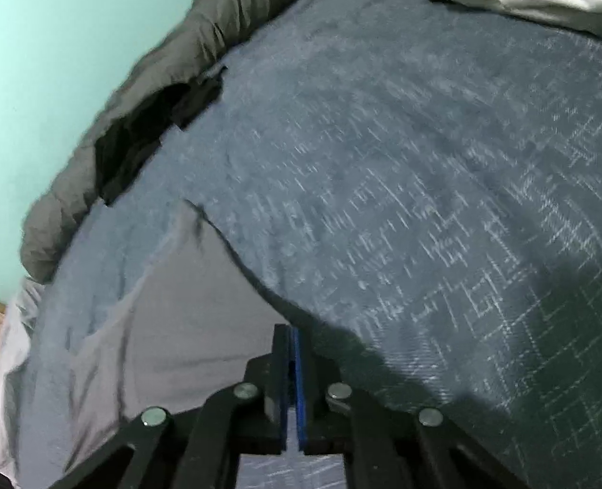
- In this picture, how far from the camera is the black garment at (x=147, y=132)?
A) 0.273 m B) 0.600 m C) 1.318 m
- B)
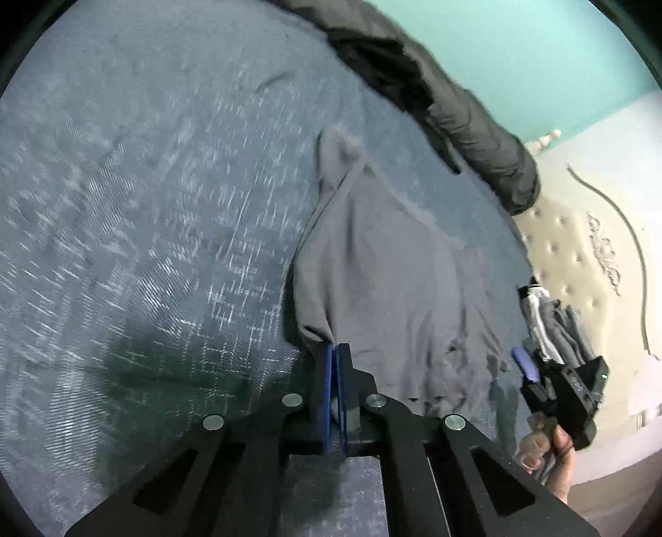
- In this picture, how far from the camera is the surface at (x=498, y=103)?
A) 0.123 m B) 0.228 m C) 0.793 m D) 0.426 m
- C)
